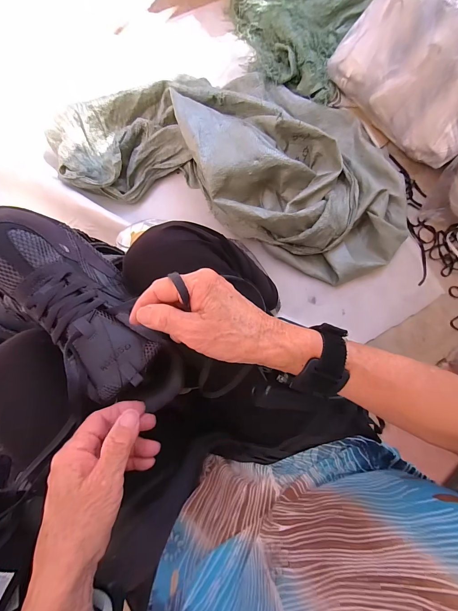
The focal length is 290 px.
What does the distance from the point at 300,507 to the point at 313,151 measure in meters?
0.771

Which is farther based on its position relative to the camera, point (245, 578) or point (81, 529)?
point (245, 578)

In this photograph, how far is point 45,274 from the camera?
269mm

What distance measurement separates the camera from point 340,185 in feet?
2.317

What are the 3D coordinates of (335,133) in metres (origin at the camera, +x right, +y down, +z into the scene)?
(0.287, -0.463, 0.778)

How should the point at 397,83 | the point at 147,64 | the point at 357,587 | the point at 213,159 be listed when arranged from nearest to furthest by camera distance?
1. the point at 357,587
2. the point at 213,159
3. the point at 397,83
4. the point at 147,64

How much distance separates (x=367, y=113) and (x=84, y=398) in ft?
3.155

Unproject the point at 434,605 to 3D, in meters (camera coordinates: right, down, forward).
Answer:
(0.119, 0.174, 0.171)

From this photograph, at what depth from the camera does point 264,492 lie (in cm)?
29.1

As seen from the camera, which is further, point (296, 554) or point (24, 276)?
point (24, 276)

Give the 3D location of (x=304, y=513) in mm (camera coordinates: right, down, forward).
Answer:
(66, 180, 253)

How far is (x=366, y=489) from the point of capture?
0.259 meters

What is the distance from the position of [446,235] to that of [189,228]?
81.1 cm

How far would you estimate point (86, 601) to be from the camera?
0.206 metres

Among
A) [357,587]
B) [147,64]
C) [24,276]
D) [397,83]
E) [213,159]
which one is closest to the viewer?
[357,587]

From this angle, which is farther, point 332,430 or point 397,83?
point 397,83

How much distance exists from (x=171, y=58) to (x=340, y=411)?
3.283ft

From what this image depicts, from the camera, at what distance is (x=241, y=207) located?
2.122 ft

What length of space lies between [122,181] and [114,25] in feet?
1.609

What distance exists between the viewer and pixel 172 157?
0.712m

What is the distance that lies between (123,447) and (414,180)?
0.969 meters

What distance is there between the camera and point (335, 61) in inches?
29.05

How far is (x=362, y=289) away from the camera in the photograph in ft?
2.544
